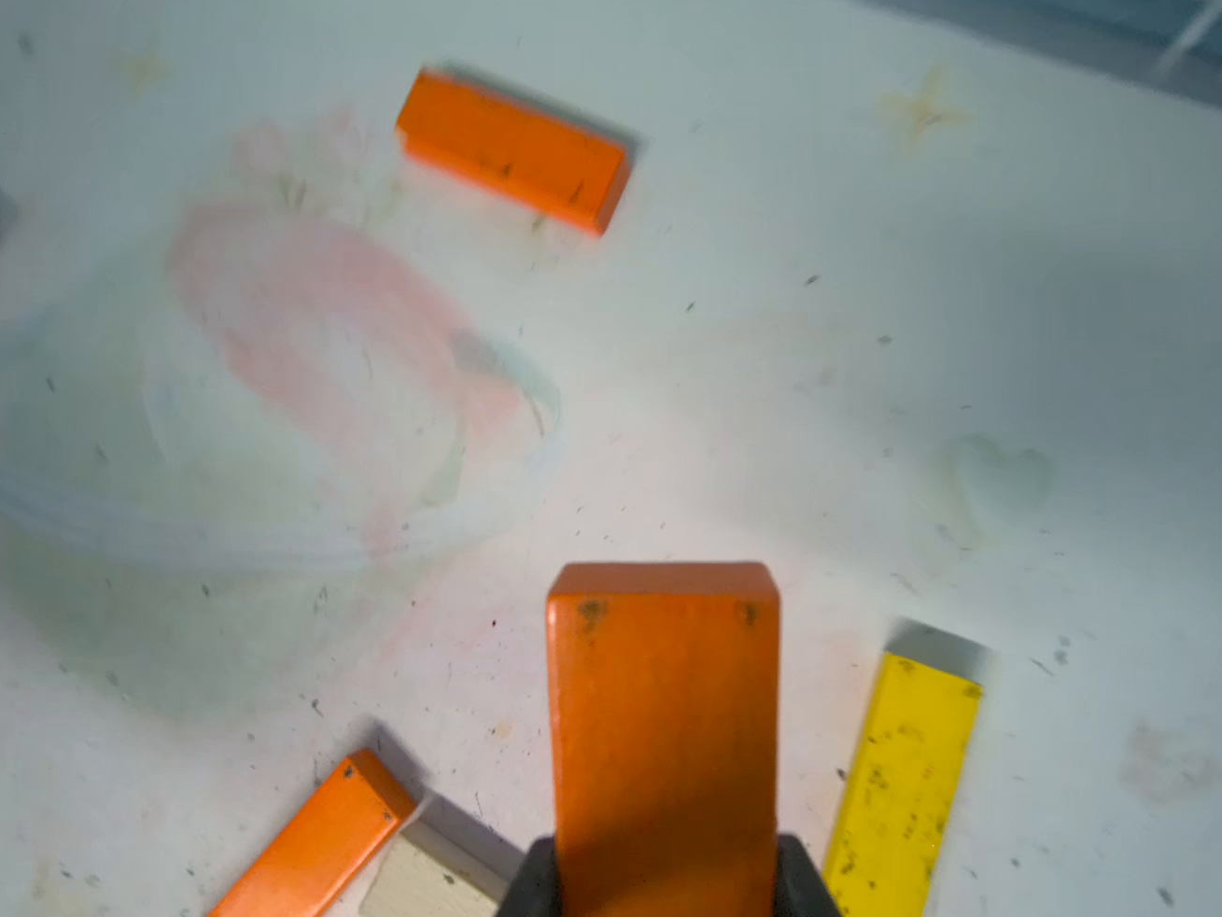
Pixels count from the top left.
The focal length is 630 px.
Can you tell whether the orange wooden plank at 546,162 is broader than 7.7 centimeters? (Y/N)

N.

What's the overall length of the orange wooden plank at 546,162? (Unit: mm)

around 93 millimeters

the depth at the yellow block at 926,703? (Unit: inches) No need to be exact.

The depth is 8 inches.

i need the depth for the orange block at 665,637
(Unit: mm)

76 millimeters from the camera.

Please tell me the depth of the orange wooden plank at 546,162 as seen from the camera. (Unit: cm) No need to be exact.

About 24 centimeters from the camera.

